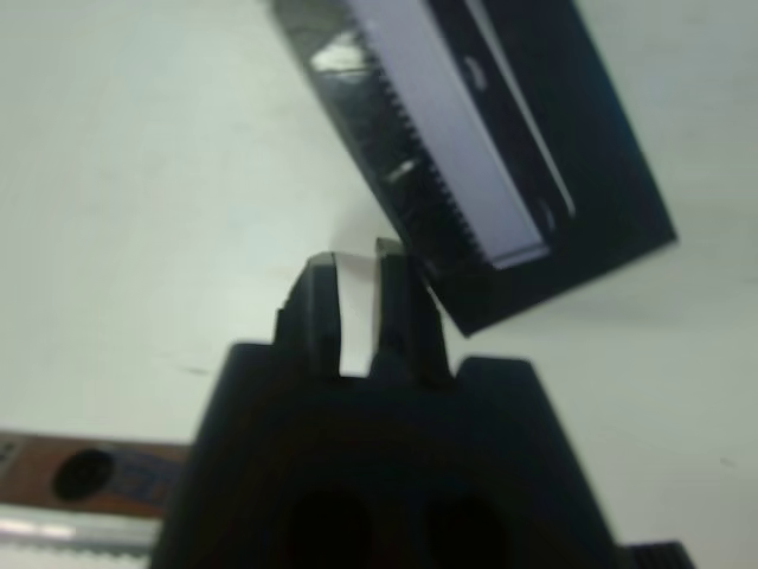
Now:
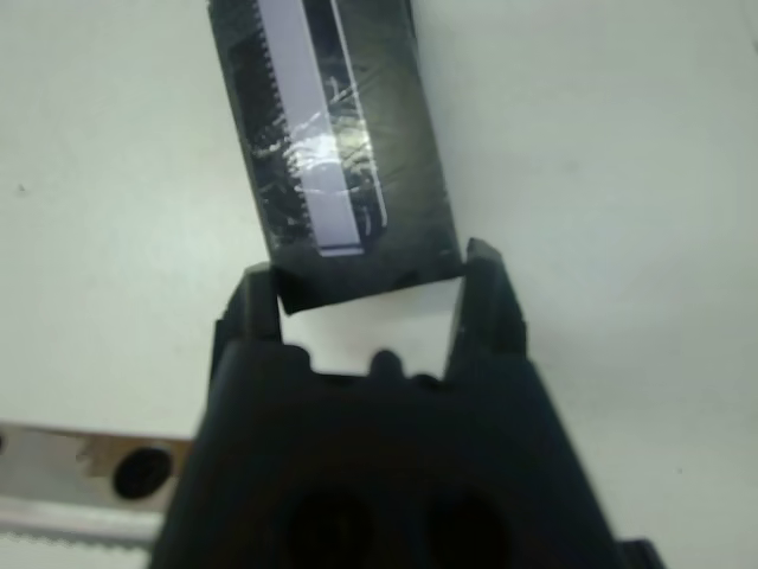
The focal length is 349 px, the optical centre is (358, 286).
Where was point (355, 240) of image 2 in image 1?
moved
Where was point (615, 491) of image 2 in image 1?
[720, 213]
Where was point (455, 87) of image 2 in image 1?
out of view
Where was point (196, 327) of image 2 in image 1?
out of view
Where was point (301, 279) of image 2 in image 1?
moved
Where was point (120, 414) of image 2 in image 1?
[83, 99]
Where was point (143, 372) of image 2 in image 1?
[100, 38]
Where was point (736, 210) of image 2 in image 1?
out of view
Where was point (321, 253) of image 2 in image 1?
moved
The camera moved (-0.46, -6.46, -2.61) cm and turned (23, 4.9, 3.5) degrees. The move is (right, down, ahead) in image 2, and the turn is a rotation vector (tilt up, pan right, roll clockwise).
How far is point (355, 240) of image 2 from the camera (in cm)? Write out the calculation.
In image 1: it moved, so can't triangulate
Depth by eye ≈ 9.8 cm
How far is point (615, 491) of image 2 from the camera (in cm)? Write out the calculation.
In image 1: (720, 213)
Lens distortion: too large to triangulate
Depth by eye ≈ 13.3 cm
